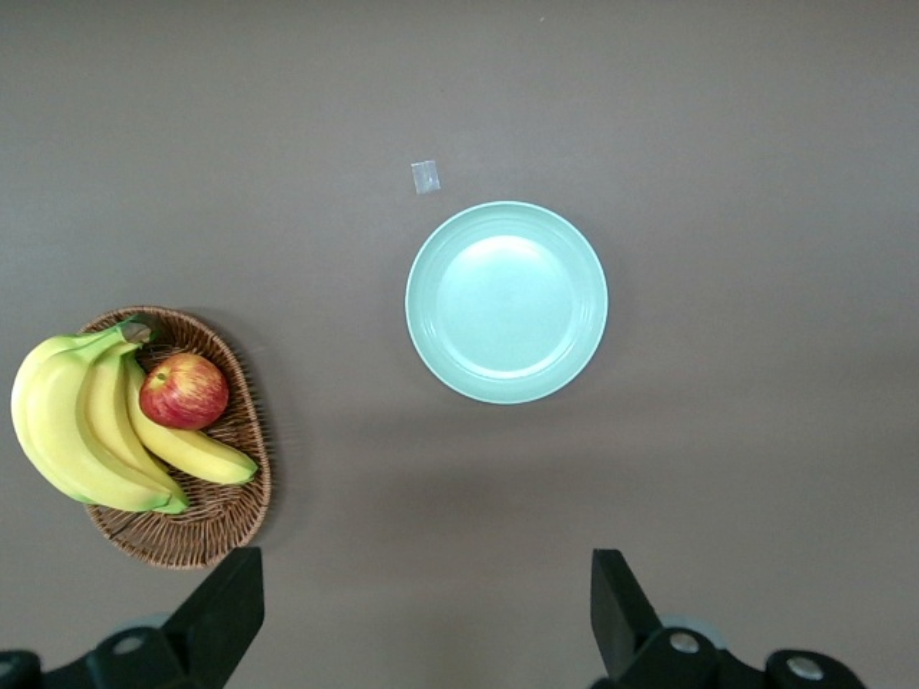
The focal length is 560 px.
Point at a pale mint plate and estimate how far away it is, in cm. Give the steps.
Location: (504, 302)
Endpoints: (434, 375), (578, 231)
Apparent size = √((578 − 434)² + (375 − 231)²) = 204 px
Actual size ≈ 19.9 cm
Depth = focal length × actual size ÷ apparent size = 560 × 19.9 ÷ 204 = 54.6 cm
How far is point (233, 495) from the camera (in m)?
0.598
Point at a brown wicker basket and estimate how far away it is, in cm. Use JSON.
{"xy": [217, 523], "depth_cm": 60.3}
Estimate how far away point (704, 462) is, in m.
0.580
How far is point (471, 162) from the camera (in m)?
0.552
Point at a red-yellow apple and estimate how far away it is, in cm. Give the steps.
Location: (183, 389)
Endpoints: (176, 427), (195, 355)
Apparent size = √((195 − 176)² + (427 − 355)²) = 74 px
Actual size ≈ 7.2 cm
Depth = focal length × actual size ÷ apparent size = 560 × 7.2 ÷ 74 = 54.5 cm
